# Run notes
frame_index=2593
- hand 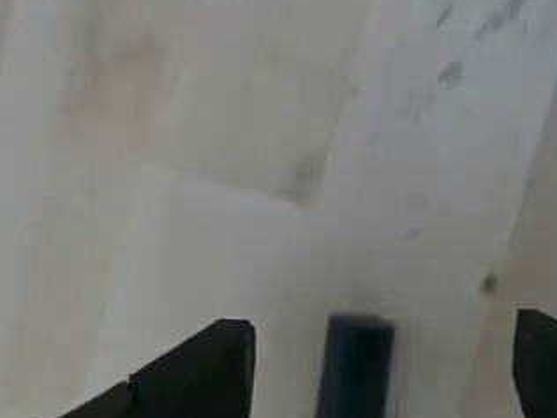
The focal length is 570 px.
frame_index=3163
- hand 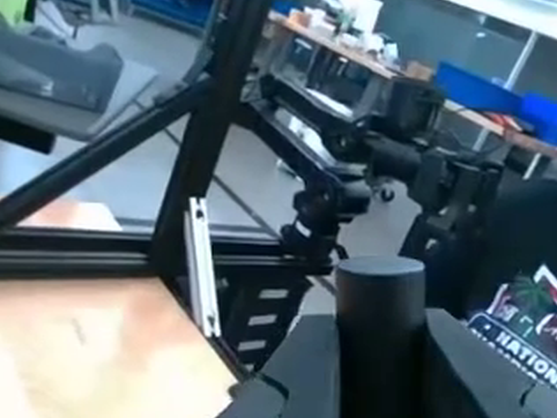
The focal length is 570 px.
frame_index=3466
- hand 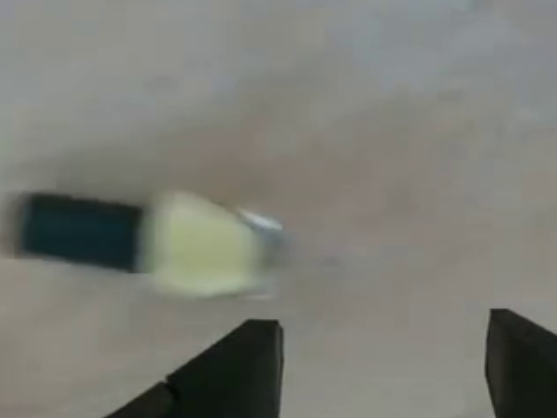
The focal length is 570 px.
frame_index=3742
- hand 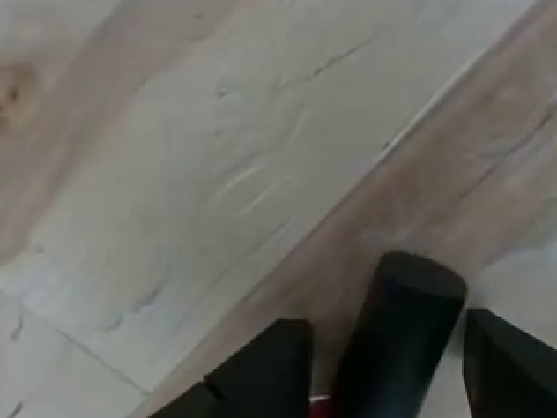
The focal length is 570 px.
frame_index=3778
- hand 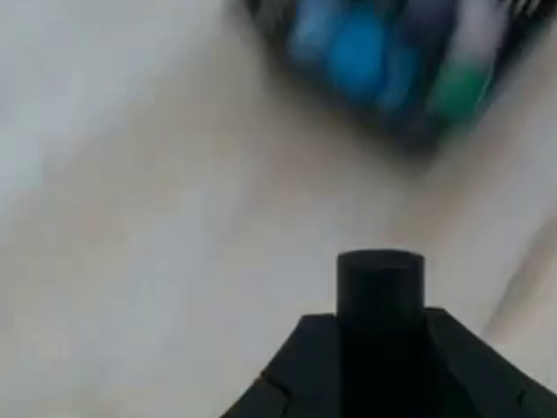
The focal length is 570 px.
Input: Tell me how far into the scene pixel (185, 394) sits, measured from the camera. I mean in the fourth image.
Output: The depth is 7.1 cm.
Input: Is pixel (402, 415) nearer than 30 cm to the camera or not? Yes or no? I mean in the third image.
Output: Yes
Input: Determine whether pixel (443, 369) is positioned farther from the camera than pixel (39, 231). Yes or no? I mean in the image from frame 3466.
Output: Yes
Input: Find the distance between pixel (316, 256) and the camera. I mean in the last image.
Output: Close to 23.1 cm.
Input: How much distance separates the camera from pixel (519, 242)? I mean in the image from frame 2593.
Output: 12.8 cm, roughly.
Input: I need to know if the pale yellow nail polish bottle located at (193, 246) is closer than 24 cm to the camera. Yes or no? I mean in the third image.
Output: Yes
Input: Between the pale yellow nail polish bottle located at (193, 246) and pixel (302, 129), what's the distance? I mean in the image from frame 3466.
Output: Straight line: 4.0 cm.
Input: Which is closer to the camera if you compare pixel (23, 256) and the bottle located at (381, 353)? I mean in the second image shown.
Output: Should be the bottle located at (381, 353).
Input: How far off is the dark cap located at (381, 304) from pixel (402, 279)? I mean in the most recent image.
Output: Somewhere around 0.5 cm.
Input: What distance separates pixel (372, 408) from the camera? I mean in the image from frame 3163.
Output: Estimated at 9.0 cm.
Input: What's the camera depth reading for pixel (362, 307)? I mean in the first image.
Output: 13.8 cm from the camera.
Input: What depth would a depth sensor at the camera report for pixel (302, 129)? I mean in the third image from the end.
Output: Looks like 14.5 cm.
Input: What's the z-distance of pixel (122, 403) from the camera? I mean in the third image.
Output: 16.5 cm.
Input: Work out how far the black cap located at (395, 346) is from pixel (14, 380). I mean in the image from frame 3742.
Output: About 7.8 cm, straight-line.
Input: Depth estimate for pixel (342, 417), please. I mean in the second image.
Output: It's 6.4 cm away.
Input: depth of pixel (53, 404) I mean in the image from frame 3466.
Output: I'd say 16.5 cm.
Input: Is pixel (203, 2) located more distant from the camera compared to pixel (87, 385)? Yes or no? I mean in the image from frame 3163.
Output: Yes
